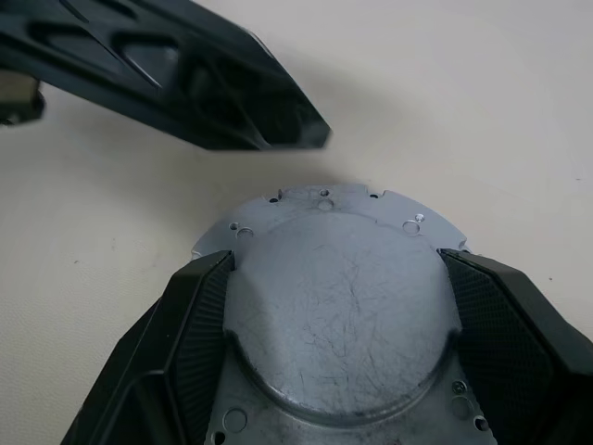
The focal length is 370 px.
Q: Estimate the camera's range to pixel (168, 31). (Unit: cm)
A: 7.3
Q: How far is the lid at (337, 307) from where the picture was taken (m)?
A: 0.087
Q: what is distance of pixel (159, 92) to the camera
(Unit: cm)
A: 7.8
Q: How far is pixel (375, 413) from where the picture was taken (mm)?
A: 74
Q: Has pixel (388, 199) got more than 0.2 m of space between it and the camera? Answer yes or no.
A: no
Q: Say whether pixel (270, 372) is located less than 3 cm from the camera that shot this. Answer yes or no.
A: no
